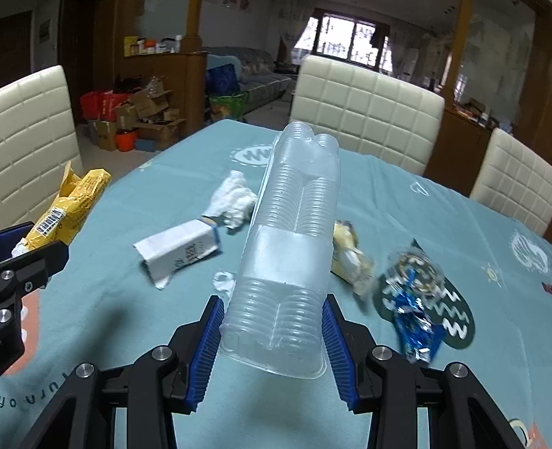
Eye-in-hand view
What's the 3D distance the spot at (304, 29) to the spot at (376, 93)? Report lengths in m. Around 5.533 meters.
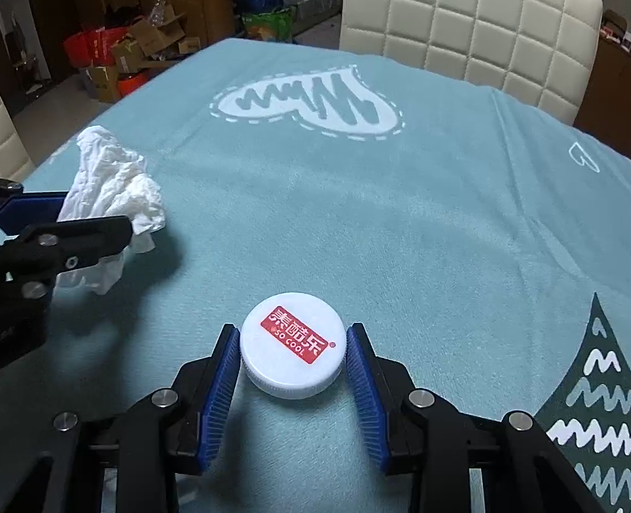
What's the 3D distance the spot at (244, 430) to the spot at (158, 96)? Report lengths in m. Around 0.316 meters.
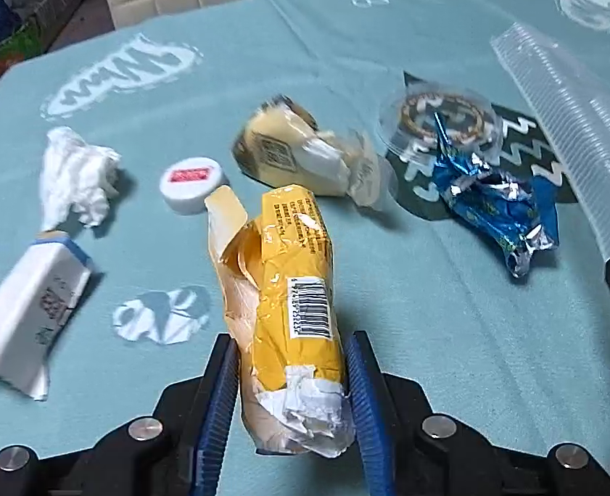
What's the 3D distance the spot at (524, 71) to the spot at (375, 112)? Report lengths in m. Around 0.123 meters.
